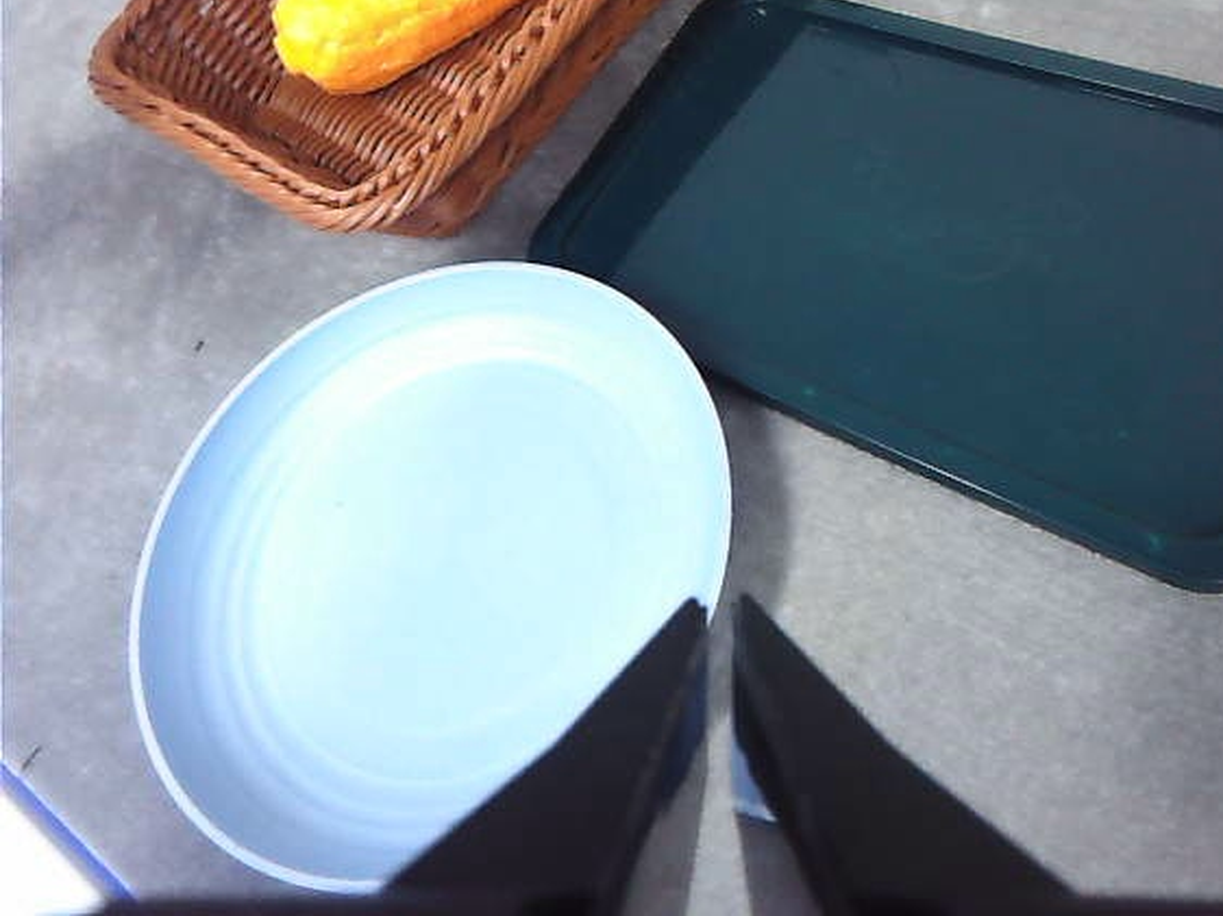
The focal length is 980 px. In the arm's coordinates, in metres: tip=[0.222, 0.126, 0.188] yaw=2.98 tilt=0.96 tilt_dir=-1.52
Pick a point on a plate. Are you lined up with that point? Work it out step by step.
Plate: pixel (436, 568)
Spot straight below the gripper: (888, 823)
Gap right in the picture ≈ -0.140 m
Gap up in the picture ≈ 0.080 m
Picture right, in the arm's axes = (cos(yaw), sin(yaw)) = (cos(2.98), sin(2.98)) = (-0.987, 0.161)
Picture up, in the arm's axes = (-sin(yaw), cos(yaw)) = (-0.161, -0.987)
Move = gap right · picture right + gap up · picture up = -0.140 · (-0.987, 0.161) + 0.080 · (-0.161, -0.987) = (0.125, -0.102) m
Target = tip + move = (0.222, 0.126) + (0.125, -0.102) = (0.347, 0.024) m
Length of the move = √(0.125² + (-0.102)²) = 0.161 m
Lined up (within 0.02 m)? 0.161 ≥ 0.02, so no
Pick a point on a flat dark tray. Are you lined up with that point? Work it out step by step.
Flat dark tray: pixel (1004, 266)
Spot straight below the gripper: (888, 823)
Gap right in the picture ≈ 0.053 m
Gap up in the picture ≈ 0.163 m
Picture right, in the arm's axes = (cos(yaw), sin(yaw)) = (cos(2.98), sin(2.98)) = (-0.987, 0.161)
Picture up, in the arm's axes = (-sin(yaw), cos(yaw)) = (-0.161, -0.987)
Move = gap right · picture right + gap up · picture up = 0.053 · (-0.987, 0.161) + 0.163 · (-0.161, -0.987) = (-0.079, -0.152) m
Target = tip + move = (0.222, 0.126) + (-0.079, -0.152) = (0.143, -0.026) m
Length of the move = √((-0.079)² + (-0.152)²) = 0.171 m
Lined up (within 0.02 m)? 0.171 ≥ 0.02, so no
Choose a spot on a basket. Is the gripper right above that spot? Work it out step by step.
Basket: pixel (325, 144)
Spot straight below the gripper: (888, 823)
Gap right in the picture ≈ -0.204 m
Gap up in the picture ≈ 0.259 m
Picture right, in the arm's axes = (cos(yaw), sin(yaw)) = (cos(2.98), sin(2.98)) = (-0.987, 0.161)
Picture up, in the arm's axes = (-sin(yaw), cos(yaw)) = (-0.161, -0.987)
Move = gap right · picture right + gap up · picture up = -0.204 · (-0.987, 0.161) + 0.259 · (-0.161, -0.987) = (0.160, -0.288) m
Target = tip + move = (0.222, 0.126) + (0.160, -0.288) = (0.382, -0.162) m
Length of the move = √(0.160² + (-0.288)²) = 0.329 m
Lined up (within 0.02 m)? 0.329 ≥ 0.02, so no
